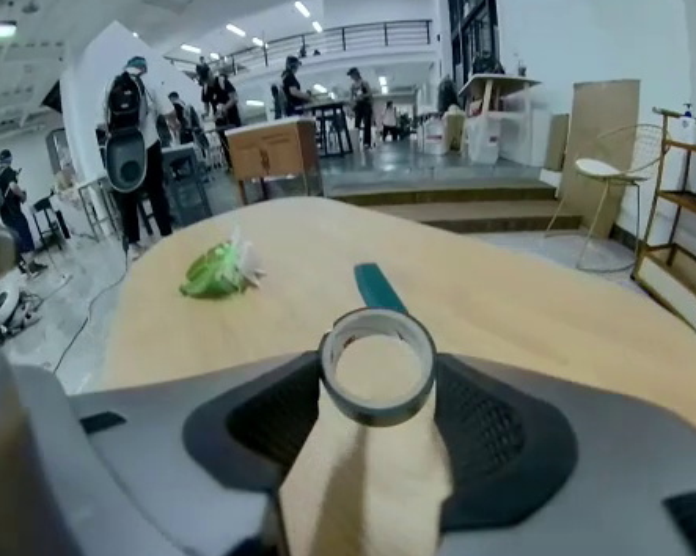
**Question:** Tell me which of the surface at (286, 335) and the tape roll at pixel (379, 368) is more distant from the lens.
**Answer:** surface at (286, 335)

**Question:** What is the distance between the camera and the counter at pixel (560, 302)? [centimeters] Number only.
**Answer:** 19.7

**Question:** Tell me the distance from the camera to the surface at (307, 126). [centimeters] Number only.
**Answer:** 150.1

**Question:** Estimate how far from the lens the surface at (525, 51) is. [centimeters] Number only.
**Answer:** 126.2

